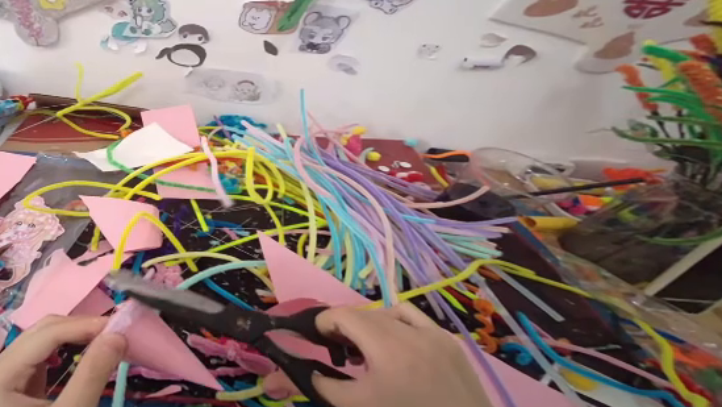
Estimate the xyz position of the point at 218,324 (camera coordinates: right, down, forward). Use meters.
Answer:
(-0.078, 0.093, 0.250)

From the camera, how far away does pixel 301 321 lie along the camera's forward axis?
300mm

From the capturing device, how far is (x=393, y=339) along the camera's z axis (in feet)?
0.969

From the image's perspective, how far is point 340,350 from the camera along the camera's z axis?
0.321 metres

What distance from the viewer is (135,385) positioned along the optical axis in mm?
311

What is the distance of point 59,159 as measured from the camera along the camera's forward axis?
408 mm

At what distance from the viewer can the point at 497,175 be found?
2.863 feet

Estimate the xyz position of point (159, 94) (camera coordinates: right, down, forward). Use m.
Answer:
(-0.285, -0.218, 0.579)

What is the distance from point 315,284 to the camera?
1.443 ft

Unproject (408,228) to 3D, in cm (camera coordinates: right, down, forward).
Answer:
(4.2, 3.2, 52.7)

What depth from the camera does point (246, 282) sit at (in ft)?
1.412

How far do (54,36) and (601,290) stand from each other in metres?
0.781

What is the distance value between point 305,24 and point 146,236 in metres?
0.425

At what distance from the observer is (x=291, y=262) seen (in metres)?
0.439

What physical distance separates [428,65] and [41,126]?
57.8 centimetres
